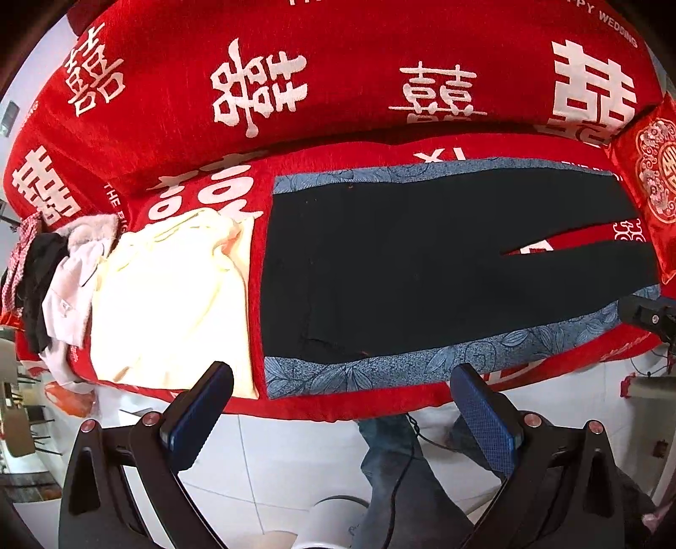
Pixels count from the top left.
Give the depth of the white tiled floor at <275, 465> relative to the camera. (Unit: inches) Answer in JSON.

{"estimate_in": 31.2}

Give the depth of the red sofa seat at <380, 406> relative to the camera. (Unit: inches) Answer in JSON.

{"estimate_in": 14.2}

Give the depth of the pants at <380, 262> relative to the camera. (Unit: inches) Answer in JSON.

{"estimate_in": 14.0}

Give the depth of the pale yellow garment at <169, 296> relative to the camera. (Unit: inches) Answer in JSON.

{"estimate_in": 16.1}

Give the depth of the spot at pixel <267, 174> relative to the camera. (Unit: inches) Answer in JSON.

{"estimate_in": 18.7}

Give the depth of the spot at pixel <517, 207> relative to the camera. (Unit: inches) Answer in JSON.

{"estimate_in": 13.5}

